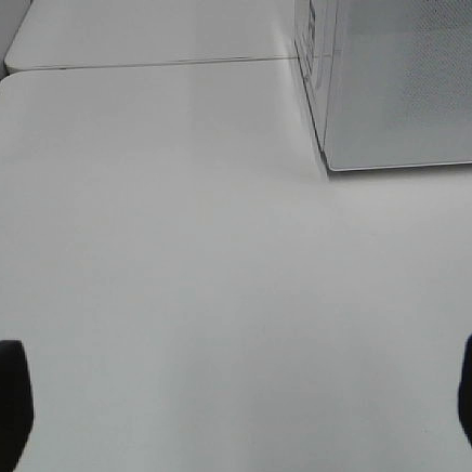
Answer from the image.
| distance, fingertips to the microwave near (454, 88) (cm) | 40.2 |
